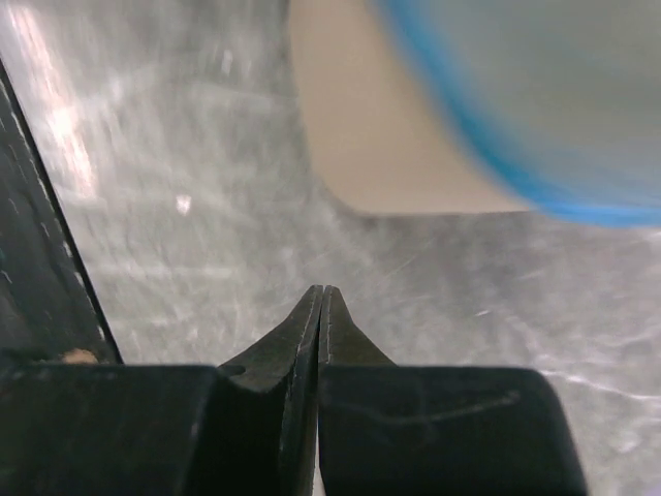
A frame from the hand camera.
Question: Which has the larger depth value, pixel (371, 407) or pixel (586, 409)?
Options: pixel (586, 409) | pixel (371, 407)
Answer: pixel (586, 409)

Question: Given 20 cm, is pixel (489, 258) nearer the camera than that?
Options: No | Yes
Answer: No

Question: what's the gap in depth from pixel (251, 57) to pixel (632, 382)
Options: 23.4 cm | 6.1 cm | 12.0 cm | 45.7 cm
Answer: 12.0 cm

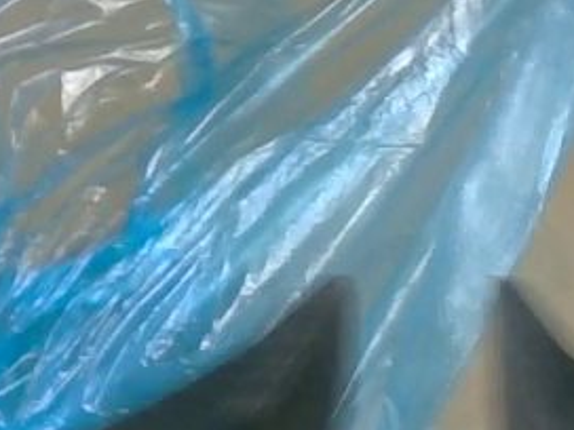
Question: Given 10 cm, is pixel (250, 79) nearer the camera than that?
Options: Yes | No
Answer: No

